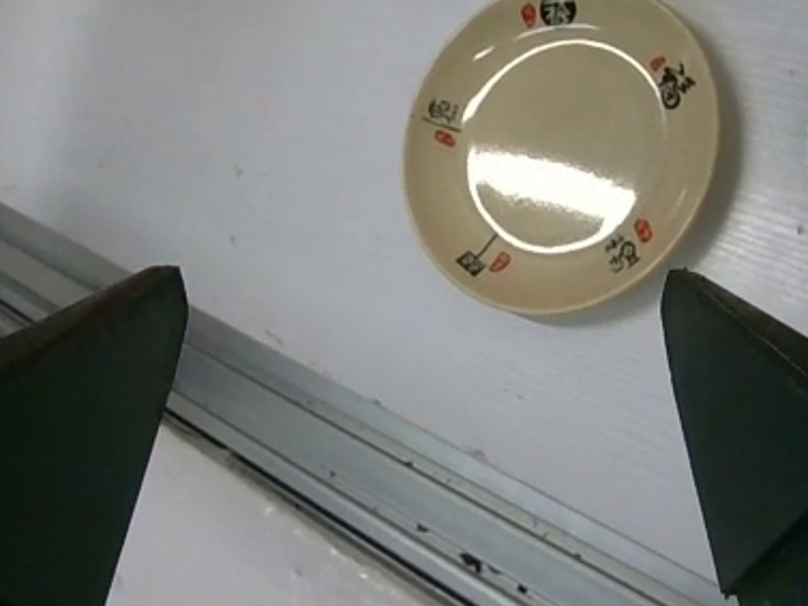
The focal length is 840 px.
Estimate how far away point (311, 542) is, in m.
0.404
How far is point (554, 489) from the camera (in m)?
0.351
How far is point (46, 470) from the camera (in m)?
0.100
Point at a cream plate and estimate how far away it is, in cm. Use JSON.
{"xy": [564, 123], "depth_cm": 38.0}
